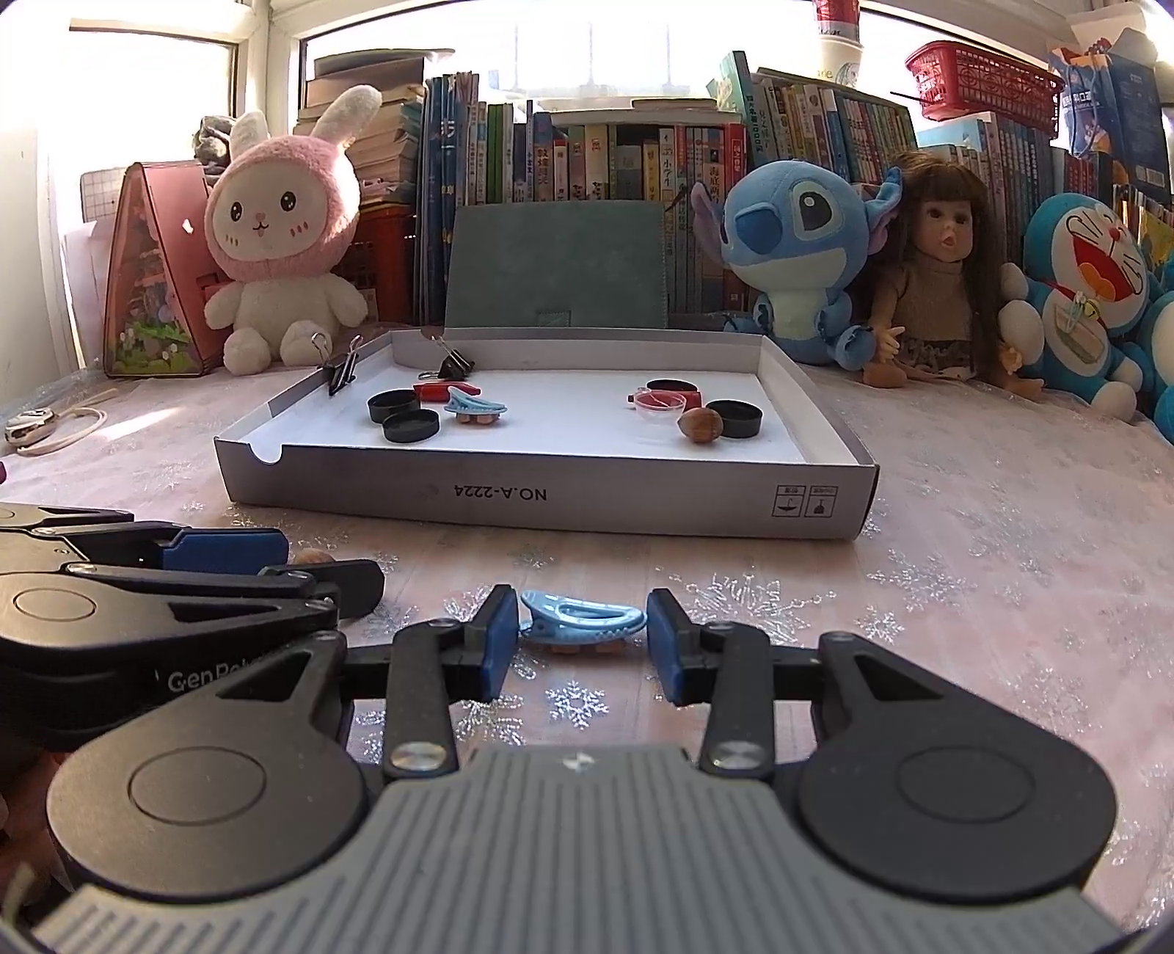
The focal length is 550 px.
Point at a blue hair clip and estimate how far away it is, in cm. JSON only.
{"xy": [564, 621], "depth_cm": 15.1}
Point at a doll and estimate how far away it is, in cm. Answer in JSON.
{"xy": [931, 286], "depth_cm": 41.6}
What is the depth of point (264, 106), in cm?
67.5
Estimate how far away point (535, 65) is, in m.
0.684
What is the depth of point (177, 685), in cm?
7.3
